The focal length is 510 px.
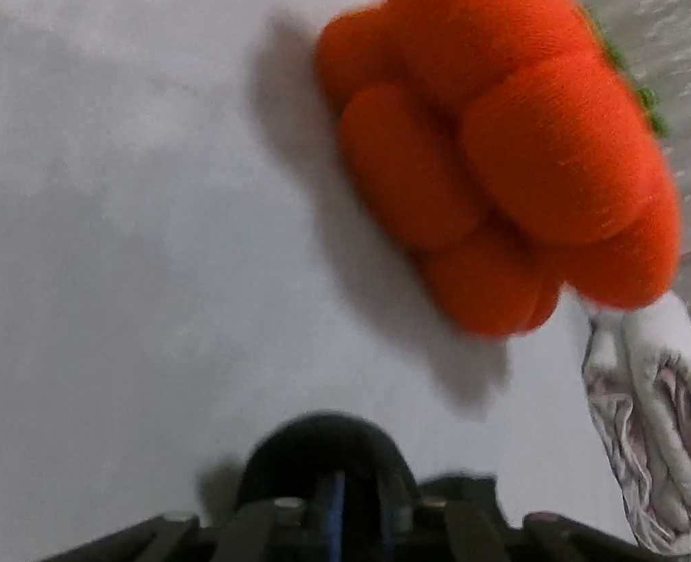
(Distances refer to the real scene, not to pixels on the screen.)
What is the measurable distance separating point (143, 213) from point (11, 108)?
0.240ft

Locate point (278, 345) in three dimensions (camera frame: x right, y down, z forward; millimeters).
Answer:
(-31, 30, 235)

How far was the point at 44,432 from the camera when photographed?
12.7cm

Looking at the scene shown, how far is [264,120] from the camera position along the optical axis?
0.316 metres

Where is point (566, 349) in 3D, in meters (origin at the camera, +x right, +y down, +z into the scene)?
(0.403, 0.115, 0.871)

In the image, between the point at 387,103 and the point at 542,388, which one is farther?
the point at 542,388

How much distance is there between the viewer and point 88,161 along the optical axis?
0.185 m

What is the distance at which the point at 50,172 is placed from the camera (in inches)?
6.60

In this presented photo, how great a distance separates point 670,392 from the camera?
0.815 metres

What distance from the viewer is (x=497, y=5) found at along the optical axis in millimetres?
266

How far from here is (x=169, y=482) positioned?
0.155 metres

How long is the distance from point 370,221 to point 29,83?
259 millimetres

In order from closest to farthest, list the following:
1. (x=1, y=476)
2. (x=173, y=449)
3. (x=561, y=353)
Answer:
(x=1, y=476)
(x=173, y=449)
(x=561, y=353)

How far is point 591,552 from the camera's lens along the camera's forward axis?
0.074 m

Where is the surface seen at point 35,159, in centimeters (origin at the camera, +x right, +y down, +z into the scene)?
(-11.5, -5.0, 16.3)

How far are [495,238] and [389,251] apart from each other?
84mm

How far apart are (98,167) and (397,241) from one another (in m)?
0.257

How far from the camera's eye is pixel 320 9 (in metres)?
0.533

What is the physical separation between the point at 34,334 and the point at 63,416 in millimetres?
28

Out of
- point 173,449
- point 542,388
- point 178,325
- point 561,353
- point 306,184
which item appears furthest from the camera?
point 561,353

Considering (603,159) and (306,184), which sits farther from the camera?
(306,184)

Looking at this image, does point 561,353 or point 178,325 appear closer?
point 178,325

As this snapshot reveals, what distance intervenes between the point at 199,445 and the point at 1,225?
0.105 m
